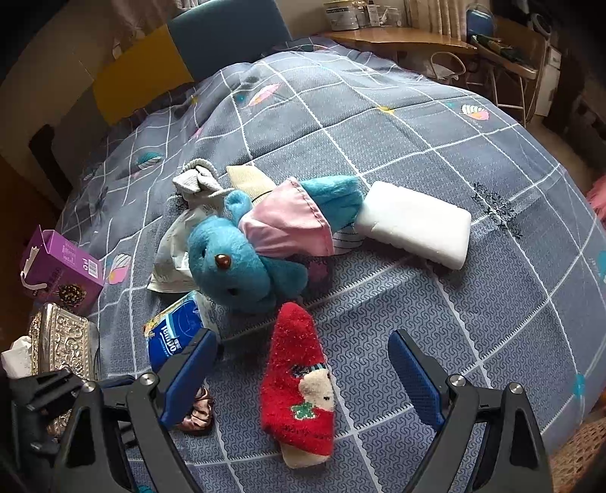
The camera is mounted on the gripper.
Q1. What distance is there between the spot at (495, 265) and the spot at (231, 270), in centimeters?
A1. approximately 21.7 cm

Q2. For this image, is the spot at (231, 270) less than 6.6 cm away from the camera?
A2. no

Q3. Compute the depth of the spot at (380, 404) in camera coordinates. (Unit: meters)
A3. approximately 0.138 m

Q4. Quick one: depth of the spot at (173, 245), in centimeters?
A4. approximately 19.9 cm

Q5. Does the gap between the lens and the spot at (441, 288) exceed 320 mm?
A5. no

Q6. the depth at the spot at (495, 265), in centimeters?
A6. approximately 15.4 cm

